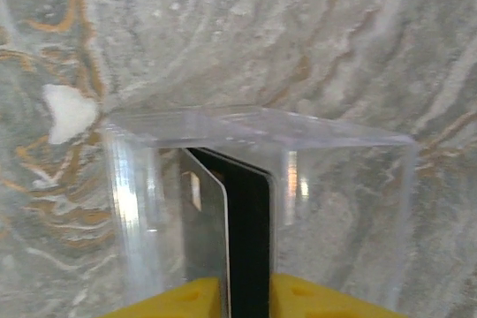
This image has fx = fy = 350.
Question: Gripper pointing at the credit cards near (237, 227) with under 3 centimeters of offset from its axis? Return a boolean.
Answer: true

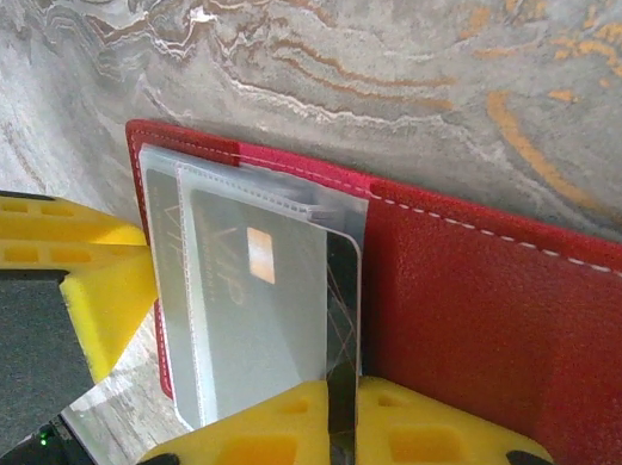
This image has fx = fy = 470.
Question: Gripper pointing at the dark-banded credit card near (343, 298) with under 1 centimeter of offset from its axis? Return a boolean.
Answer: false

